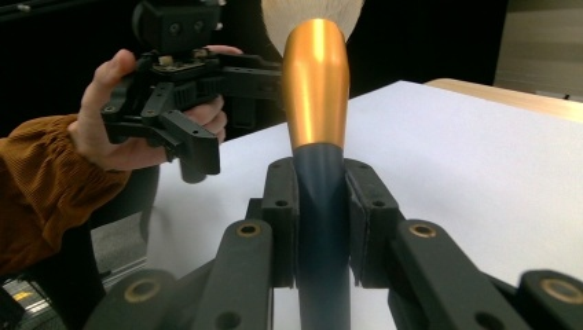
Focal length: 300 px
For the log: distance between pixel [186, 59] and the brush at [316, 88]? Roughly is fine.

about 17 centimeters

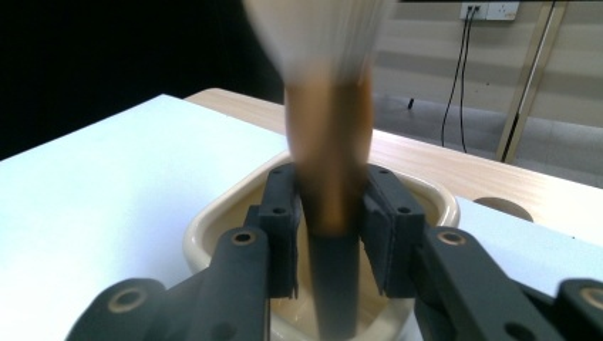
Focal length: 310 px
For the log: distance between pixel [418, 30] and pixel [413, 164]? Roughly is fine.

about 109 centimeters

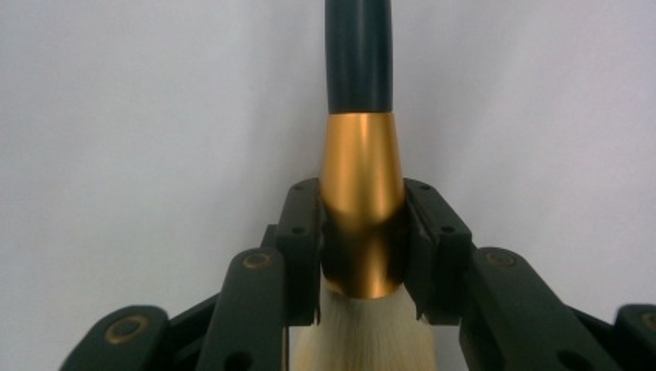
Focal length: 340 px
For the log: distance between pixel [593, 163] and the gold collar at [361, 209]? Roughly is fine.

about 12 centimeters

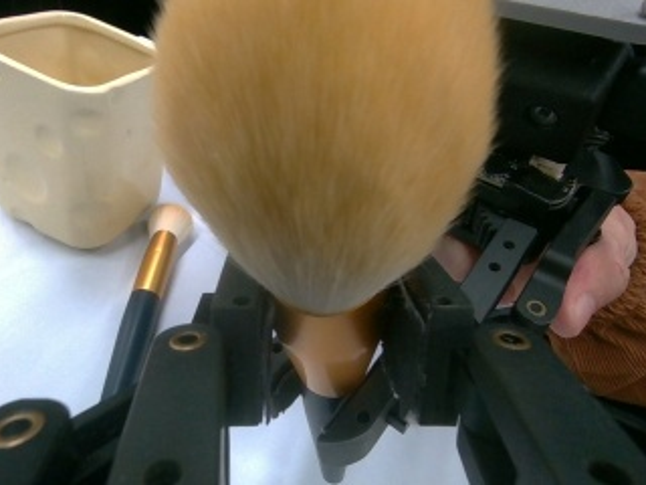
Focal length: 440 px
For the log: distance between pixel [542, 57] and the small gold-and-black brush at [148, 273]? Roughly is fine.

about 21 centimeters

